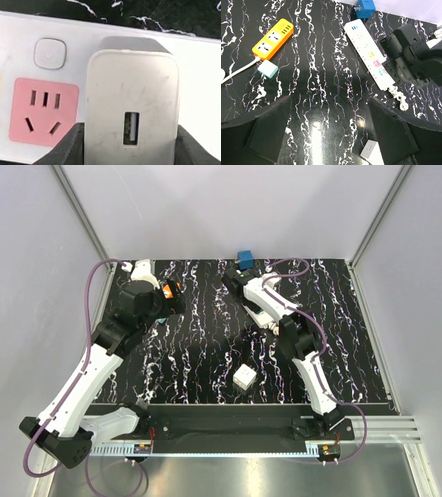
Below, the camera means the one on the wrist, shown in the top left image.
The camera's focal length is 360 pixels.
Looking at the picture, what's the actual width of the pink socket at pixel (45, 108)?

About 3.3 cm across.

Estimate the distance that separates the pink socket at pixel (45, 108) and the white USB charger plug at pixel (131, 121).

Roughly 7.5 cm.

